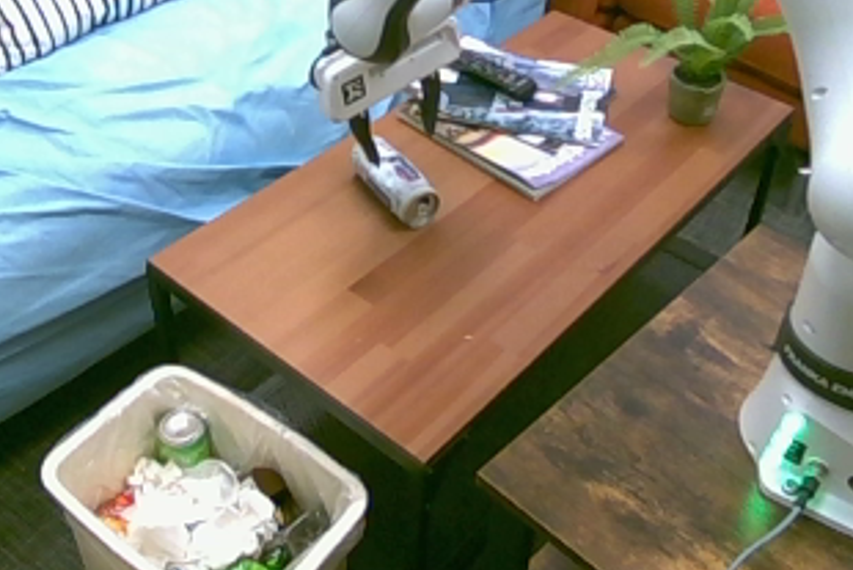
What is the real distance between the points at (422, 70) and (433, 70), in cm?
2.6
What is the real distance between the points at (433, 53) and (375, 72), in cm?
8.5
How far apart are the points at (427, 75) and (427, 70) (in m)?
0.01
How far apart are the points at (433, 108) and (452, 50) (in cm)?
8.2
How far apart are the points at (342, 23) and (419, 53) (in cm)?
22.4
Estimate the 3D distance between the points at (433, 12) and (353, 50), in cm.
9.1
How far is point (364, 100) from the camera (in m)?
1.30
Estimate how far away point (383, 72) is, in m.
1.30
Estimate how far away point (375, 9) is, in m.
1.08
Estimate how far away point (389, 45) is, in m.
1.10
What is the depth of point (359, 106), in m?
1.30
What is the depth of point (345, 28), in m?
1.11
